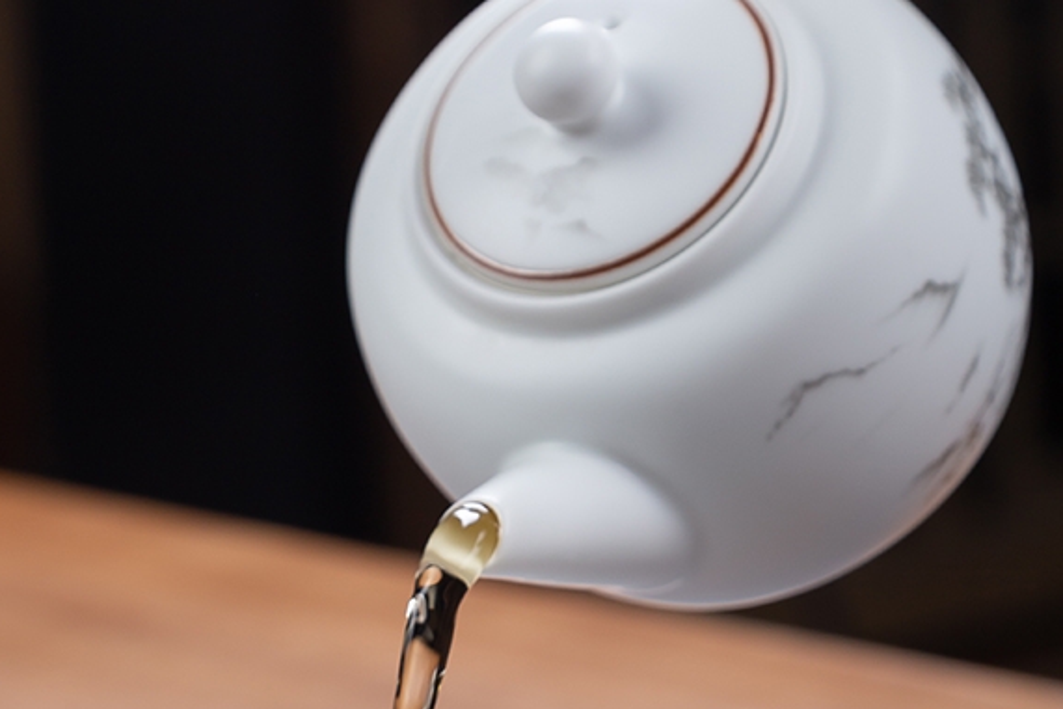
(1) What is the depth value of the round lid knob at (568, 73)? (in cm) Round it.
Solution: 45 cm
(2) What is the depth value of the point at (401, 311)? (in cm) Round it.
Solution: 48 cm
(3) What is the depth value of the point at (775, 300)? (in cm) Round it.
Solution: 45 cm
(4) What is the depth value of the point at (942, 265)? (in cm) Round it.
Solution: 47 cm
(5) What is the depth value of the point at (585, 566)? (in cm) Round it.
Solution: 47 cm
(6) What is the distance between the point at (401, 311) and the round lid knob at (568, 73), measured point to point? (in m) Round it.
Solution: 0.05 m
